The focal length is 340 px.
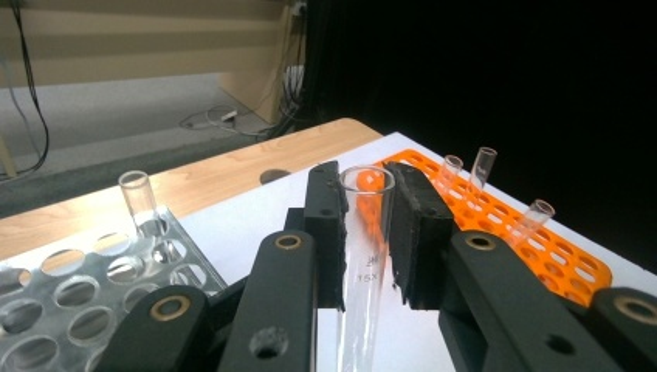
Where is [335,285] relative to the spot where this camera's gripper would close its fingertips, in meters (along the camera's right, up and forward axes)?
(-0.009, -0.019, -0.028)

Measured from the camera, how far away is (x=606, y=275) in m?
0.310

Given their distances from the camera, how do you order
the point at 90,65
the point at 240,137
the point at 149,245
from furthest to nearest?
1. the point at 240,137
2. the point at 90,65
3. the point at 149,245

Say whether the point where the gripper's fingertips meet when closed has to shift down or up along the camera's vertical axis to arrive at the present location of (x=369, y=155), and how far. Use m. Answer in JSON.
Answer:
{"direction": "up", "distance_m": 0.050}

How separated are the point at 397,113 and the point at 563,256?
1.041 m

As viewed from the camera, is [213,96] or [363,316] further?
[213,96]

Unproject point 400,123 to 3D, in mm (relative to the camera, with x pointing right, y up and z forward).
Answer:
(286, 239, 1299)

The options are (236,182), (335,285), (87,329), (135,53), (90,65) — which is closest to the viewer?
(335,285)

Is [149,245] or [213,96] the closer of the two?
[149,245]

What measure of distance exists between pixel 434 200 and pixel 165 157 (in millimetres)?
1626

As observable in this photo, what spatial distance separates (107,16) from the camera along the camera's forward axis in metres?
1.163

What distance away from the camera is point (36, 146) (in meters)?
1.342

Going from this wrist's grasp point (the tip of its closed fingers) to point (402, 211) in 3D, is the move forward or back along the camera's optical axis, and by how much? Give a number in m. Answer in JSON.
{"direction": "back", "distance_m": 0.024}

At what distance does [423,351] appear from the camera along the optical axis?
262 millimetres

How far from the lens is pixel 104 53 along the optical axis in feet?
3.990

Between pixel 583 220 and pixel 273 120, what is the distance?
1471mm

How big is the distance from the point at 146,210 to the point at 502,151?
3.488 feet

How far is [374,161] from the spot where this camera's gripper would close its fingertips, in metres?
0.378

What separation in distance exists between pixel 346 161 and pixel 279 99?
1.464 meters

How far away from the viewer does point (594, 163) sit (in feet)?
2.824

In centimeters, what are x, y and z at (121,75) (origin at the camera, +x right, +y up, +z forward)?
(-80.0, 42.8, 129.8)

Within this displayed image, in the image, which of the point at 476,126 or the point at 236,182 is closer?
the point at 236,182

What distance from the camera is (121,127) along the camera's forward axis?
1.638 meters

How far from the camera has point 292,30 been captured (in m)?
1.634

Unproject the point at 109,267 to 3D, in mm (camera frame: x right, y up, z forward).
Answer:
(-118, -45, 181)

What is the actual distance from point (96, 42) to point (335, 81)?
0.891 metres

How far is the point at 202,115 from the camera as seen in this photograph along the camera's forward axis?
1.883 m
